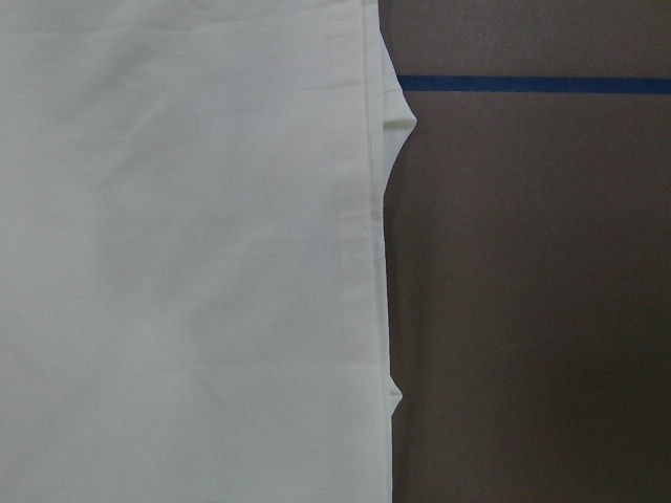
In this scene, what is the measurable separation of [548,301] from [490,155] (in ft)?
0.31

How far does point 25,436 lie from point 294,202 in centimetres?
20.9

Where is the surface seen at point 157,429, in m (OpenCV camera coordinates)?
(-0.104, 0.104, 0.282)

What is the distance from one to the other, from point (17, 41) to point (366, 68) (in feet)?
0.73

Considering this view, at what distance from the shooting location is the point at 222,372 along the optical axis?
284mm

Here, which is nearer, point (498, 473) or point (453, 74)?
point (498, 473)

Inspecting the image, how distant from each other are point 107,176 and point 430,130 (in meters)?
0.20

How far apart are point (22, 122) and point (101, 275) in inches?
4.31

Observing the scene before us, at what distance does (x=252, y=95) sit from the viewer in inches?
11.67

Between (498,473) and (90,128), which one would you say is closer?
(498,473)

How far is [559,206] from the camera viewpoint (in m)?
0.29

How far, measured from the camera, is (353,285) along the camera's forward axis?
28.7 cm

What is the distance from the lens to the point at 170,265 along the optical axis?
288mm

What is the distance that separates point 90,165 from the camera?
0.30m

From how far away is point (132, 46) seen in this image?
30.4cm

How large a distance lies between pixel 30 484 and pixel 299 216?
0.724ft

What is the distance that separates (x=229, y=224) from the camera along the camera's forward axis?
289mm

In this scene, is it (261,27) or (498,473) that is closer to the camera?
(498,473)

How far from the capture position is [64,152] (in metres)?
0.30

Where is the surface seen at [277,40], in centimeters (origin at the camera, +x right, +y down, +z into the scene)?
(-3.7, -13.1, 30.2)

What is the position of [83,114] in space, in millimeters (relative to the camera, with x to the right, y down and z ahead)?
(-157, -84, 299)
